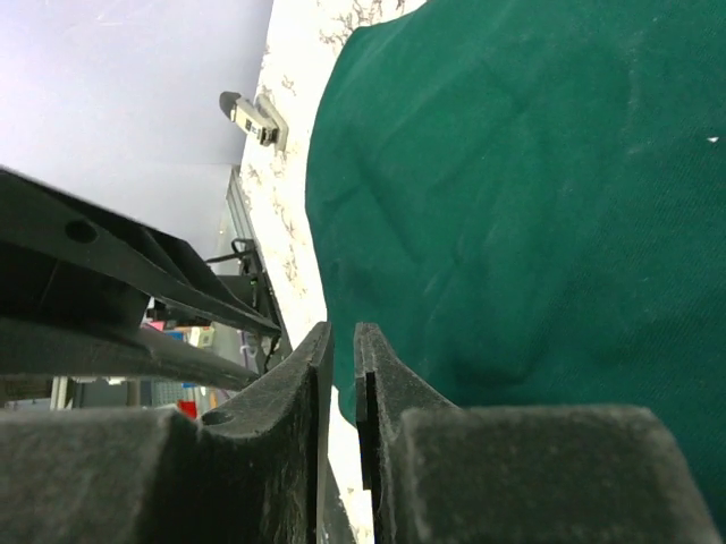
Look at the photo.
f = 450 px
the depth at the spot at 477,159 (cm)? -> 17.2 cm
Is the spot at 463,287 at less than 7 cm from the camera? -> Nope
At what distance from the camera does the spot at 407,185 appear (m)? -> 0.212 m
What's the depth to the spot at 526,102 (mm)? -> 148 mm
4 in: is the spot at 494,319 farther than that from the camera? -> Yep
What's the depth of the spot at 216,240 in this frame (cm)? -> 90.3 cm
